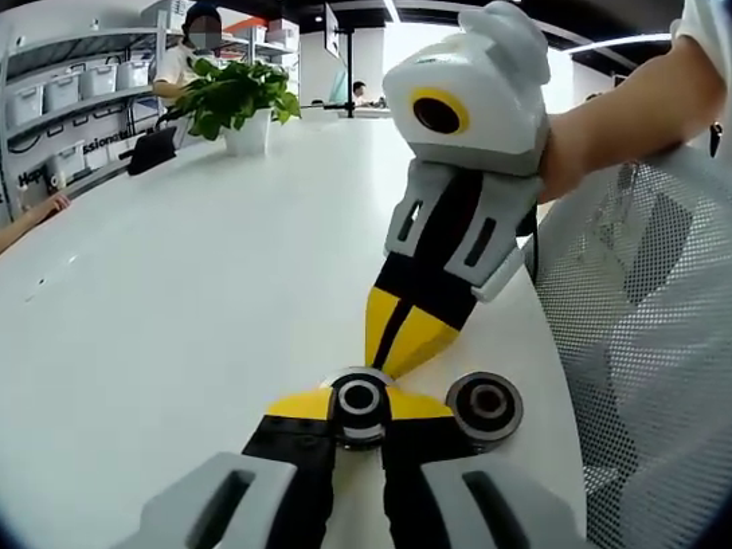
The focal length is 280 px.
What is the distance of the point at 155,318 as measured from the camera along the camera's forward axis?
0.184 metres

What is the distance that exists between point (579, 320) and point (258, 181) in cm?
51.8

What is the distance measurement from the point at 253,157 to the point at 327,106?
4.692 feet

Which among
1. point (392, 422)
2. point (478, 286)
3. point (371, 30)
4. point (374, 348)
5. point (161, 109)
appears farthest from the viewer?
point (371, 30)

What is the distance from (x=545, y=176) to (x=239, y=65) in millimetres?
802

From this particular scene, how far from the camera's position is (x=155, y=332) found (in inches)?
6.81

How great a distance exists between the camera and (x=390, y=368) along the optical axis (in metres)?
0.141

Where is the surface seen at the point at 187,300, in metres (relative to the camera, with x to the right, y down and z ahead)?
(-0.151, 0.023, 0.206)

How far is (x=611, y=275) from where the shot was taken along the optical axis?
0.575 feet

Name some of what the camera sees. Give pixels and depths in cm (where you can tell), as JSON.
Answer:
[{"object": "wheel", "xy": [359, 396], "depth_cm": 12.8}, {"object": "mesh chair", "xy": [672, 337]}, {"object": "potted plant", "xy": [235, 93], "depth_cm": 56.5}]

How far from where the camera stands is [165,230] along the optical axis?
31.6 centimetres

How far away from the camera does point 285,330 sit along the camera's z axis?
7.37 inches

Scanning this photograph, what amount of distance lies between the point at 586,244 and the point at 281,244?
30.8 cm

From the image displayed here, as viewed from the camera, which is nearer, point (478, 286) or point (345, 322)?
point (478, 286)

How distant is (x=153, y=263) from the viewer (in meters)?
0.250

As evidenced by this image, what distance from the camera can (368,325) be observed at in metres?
0.154

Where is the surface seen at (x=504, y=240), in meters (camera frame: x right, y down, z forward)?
(0.065, -0.015, 0.122)

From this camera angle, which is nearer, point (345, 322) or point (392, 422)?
point (392, 422)
